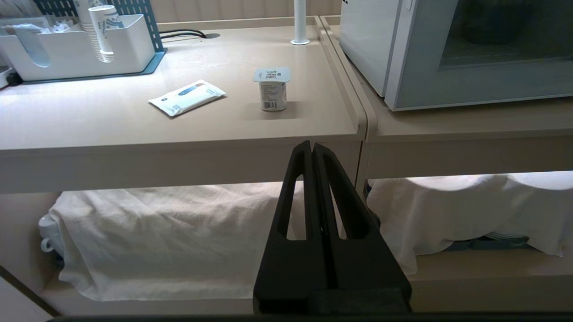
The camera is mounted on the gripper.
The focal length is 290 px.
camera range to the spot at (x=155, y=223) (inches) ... 30.4
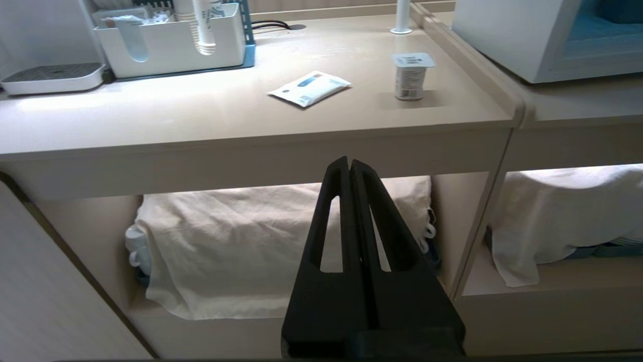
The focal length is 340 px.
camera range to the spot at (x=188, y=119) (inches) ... 22.3
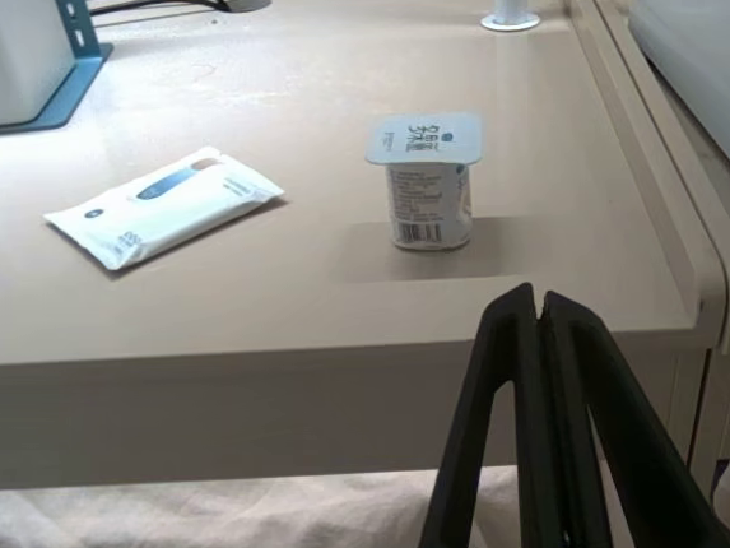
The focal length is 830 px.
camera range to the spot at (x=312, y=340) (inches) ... 16.8
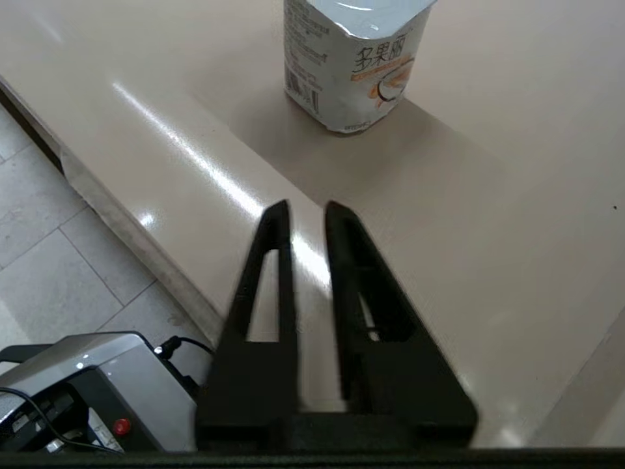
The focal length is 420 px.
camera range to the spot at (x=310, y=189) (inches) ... 6.6
